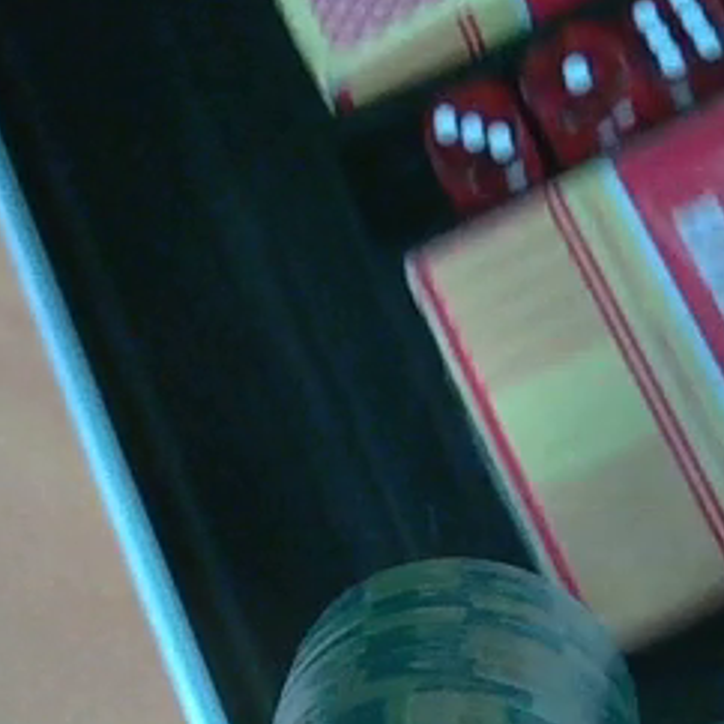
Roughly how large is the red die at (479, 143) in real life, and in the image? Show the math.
True size ≈ 1.6 cm
Edges: (435, 166), (524, 122)
Size in pixels = √((524 - 435)² + (166 - 122)²) = 99 px
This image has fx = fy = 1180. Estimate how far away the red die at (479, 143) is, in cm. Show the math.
Depth = focal length · true size / size in pixels = 1180 · 1.6 / 99 = 19.1 cm
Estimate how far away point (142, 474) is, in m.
0.184
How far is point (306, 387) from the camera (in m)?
0.201
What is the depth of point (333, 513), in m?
0.197
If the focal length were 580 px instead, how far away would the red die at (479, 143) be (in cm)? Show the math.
Depth = focal length · true size / size in pixels = 580 · 1.6 / 99 = 9.4 cm
